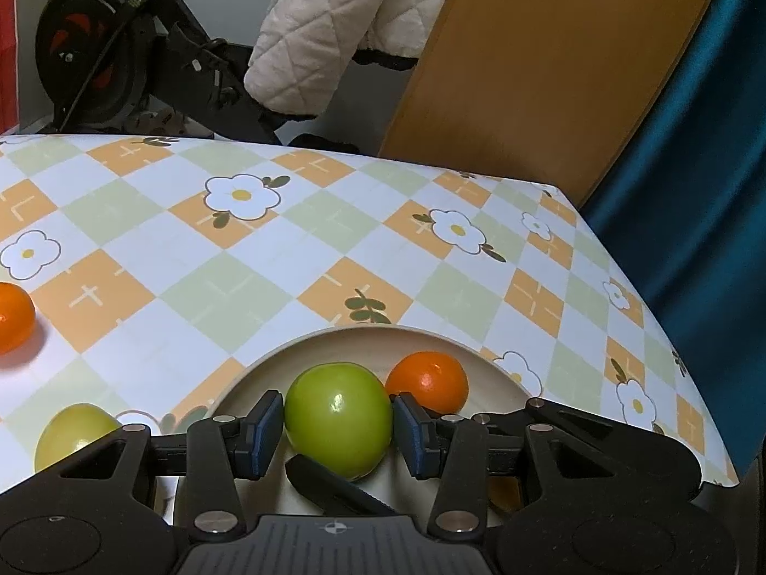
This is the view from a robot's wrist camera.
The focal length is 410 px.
<question>Which way, right or left in the image, would the small orange at (0, 310) be shoved if the round green apple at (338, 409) were pushed straight into it?</question>
<answer>left</answer>
<question>If only the left half of the picture were kept, would the small orange at (0, 310) be cropped out?</question>
<answer>no</answer>
<question>Sorting the round green apple and the small orange at (0, 310) by pixel row counted from the top, largest first, which ends up first in the list: the round green apple or the small orange at (0, 310)?</question>
<answer>the round green apple</answer>
